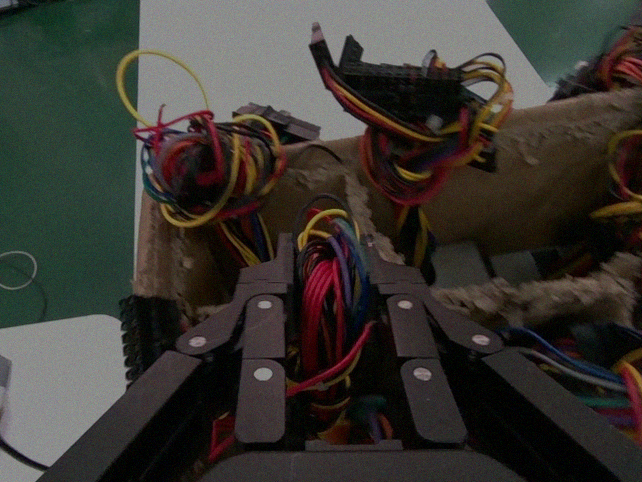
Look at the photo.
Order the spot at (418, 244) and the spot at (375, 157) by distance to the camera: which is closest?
spot at (375, 157)

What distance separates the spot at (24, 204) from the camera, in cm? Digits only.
141.2

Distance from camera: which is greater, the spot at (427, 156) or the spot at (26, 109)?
spot at (26, 109)

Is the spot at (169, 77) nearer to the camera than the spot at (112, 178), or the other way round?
spot at (169, 77)

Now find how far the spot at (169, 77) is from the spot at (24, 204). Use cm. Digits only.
105.9

